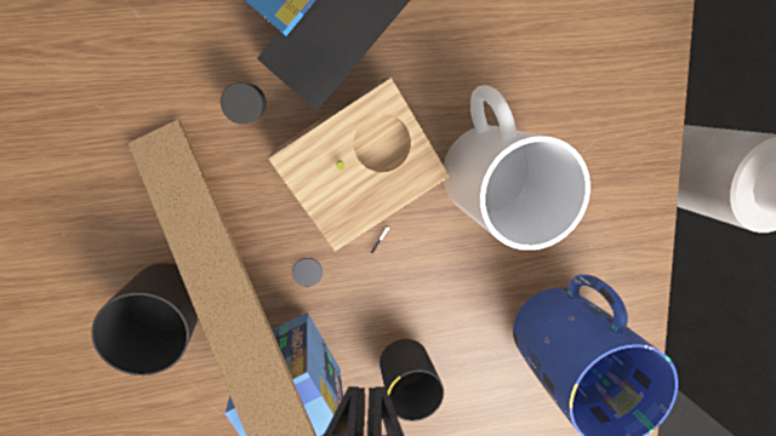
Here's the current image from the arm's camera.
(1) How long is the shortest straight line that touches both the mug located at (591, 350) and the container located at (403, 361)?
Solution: 0.08 metres.
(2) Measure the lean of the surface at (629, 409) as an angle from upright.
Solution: 0°.
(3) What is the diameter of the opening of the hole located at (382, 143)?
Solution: 0.04 metres.
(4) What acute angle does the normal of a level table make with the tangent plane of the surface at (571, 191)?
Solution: 0°.
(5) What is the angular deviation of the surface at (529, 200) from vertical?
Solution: 0°.
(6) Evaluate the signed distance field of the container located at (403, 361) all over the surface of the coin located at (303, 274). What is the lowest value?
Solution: 0.09 metres.
